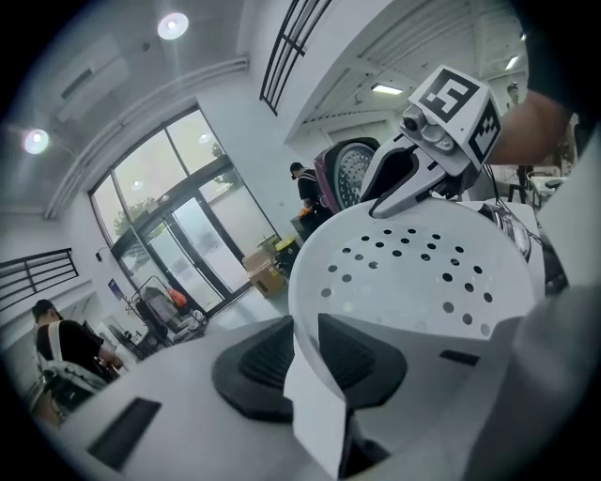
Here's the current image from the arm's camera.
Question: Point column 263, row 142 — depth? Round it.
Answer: ~257 cm

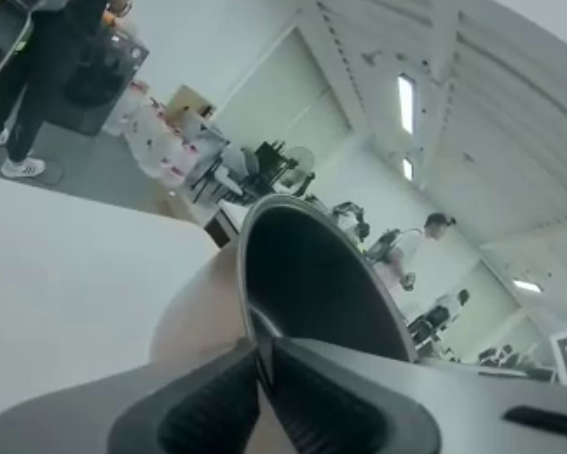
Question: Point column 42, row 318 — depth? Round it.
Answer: ~21 cm

